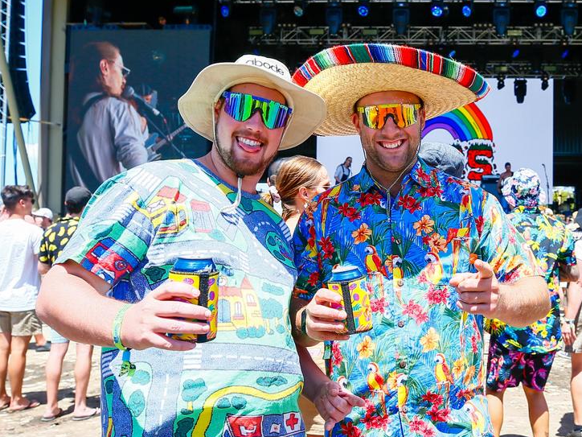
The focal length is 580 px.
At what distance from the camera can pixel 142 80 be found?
45.9 ft

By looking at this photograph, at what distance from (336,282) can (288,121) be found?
53 centimetres

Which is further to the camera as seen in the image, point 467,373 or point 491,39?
point 491,39

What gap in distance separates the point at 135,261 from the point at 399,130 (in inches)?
33.8

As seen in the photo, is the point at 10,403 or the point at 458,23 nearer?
the point at 10,403

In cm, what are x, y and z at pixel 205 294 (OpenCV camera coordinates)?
(-16, 14, 110)

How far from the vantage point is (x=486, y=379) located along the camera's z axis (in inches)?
144

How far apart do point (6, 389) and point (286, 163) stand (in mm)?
4381

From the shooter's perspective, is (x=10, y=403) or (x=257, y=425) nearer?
(x=257, y=425)

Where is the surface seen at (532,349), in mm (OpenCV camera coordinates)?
(1491, 809, 3506)

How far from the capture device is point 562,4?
13396 millimetres

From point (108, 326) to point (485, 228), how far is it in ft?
3.50

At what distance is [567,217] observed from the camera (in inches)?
638

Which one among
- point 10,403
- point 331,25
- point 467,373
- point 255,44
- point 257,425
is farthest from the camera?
point 255,44

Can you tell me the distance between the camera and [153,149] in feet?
45.7

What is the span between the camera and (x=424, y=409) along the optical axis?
5.00 ft

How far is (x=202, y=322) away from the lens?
110 cm

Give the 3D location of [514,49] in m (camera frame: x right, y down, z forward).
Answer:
(6.20, -4.67, 16.04)

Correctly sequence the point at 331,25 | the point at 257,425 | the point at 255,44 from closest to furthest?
1. the point at 257,425
2. the point at 331,25
3. the point at 255,44

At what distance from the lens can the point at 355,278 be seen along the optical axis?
133 centimetres

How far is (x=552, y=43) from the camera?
15.0 m

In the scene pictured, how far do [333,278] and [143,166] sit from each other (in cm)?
55

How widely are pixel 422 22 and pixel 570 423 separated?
14.0m
